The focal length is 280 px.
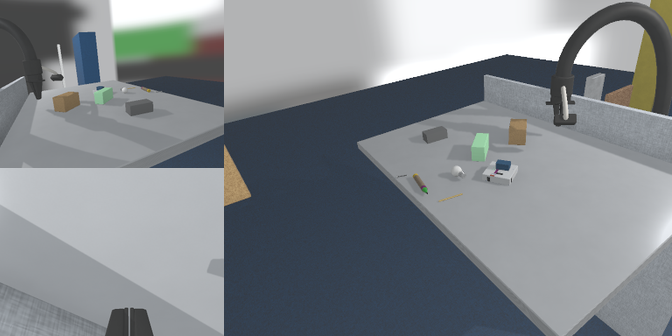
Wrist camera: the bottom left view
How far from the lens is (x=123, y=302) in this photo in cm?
20.1

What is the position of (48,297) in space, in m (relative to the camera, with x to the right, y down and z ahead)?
(-0.045, 0.032, 0.200)

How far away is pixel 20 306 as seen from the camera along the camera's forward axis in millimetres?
205

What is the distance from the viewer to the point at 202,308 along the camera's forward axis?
20.3 centimetres

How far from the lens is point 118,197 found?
0.435 ft

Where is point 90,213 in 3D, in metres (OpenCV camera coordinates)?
(-0.010, -0.020, 0.140)

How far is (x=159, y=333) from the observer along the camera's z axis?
0.237m

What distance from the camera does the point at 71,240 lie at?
15.6cm

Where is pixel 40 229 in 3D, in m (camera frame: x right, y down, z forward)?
(-0.038, -0.012, 0.151)

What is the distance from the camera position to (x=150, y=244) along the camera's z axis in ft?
0.508

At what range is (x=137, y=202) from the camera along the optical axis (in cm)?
13.4

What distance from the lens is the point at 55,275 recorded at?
0.592 feet
